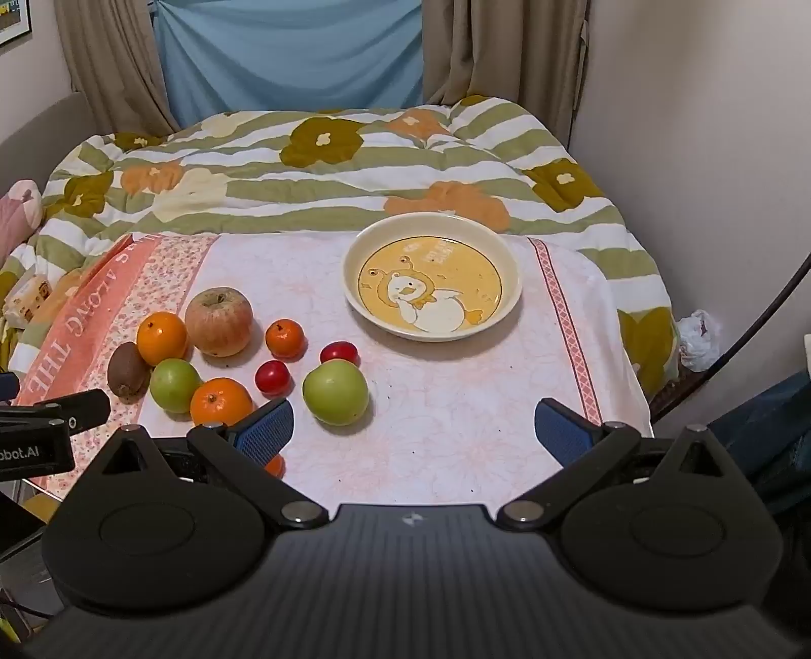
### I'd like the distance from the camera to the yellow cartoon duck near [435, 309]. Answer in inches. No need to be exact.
16 in

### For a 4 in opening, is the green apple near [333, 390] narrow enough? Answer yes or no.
Yes

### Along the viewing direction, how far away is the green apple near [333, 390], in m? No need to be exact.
0.29 m

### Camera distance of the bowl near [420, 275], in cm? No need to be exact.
43 cm

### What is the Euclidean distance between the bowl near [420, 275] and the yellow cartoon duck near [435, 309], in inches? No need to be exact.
2 in

